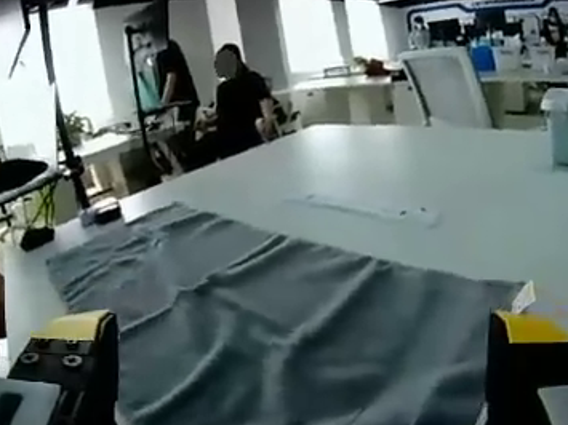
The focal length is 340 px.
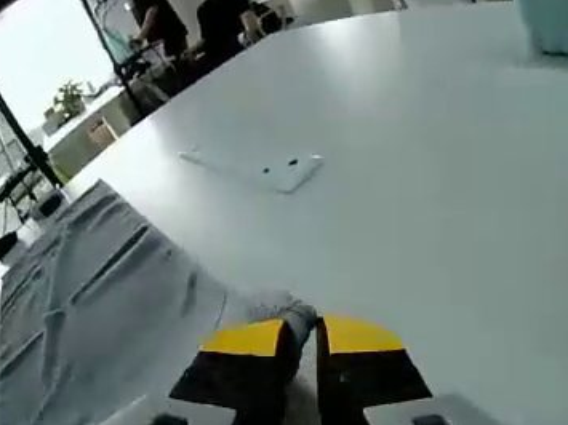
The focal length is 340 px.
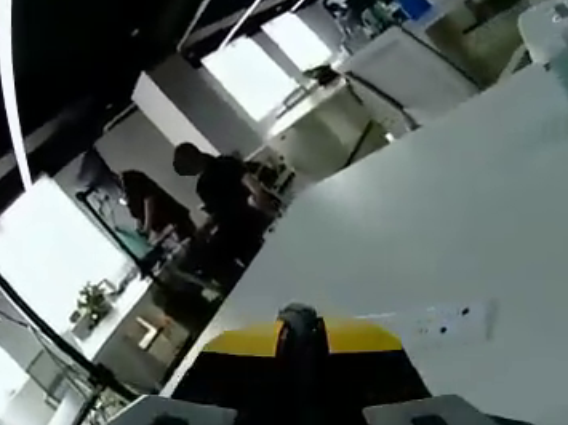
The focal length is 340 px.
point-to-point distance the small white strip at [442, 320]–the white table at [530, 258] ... 12.8 cm
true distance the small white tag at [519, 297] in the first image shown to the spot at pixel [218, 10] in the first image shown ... 476.9 cm
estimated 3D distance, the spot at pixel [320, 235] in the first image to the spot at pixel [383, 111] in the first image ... 333.3 cm
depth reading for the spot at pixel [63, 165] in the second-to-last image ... 192.2 cm
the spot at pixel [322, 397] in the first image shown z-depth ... 24.9 cm
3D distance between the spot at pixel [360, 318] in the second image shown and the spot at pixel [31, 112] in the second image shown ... 467.3 cm
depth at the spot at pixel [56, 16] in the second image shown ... 309.0 cm
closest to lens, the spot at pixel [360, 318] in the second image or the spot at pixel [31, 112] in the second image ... the spot at pixel [360, 318] in the second image
